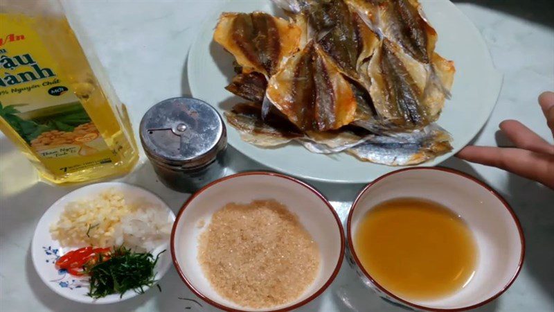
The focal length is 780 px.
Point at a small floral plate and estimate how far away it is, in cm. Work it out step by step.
Pixel: (55, 250)
Endpoints: (37, 272), (164, 203)
Size in the image = sqrt((164 - 37)^2 + (272 - 203)^2) = 145 px
Actual size ≈ 10.1 cm
Distance = focal length * actual size / size in the image = 780 * 10.1 / 145 = 54.3 cm
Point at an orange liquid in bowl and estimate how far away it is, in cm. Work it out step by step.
Pixel: (416, 249)
Endpoints: (356, 229), (474, 268)
Size in the image = sqrt((474 - 356)^2 + (268 - 229)^2) = 124 px
Actual size ≈ 8.8 cm
Distance = focal length * actual size / size in the image = 780 * 8.8 / 124 = 55.4 cm
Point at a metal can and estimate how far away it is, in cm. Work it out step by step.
Pixel: (184, 143)
Endpoints: (165, 100), (203, 185)
Size in the image = sqrt((203 - 165)^2 + (185 - 100)^2) = 93 px
Actual size ≈ 6.4 cm
Distance = focal length * actual size / size in the image = 780 * 6.4 / 93 = 53.7 cm
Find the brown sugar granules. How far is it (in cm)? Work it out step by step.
Pixel: (257, 254)
Endpoints: (201, 237), (317, 272)
Size in the image = sqrt((317 - 201)^2 + (272 - 237)^2) = 121 px
Actual size ≈ 8.5 cm
Distance = focal length * actual size / size in the image = 780 * 8.5 / 121 = 54.8 cm
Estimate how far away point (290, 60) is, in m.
0.59
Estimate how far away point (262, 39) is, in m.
0.60
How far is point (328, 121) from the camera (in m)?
0.58
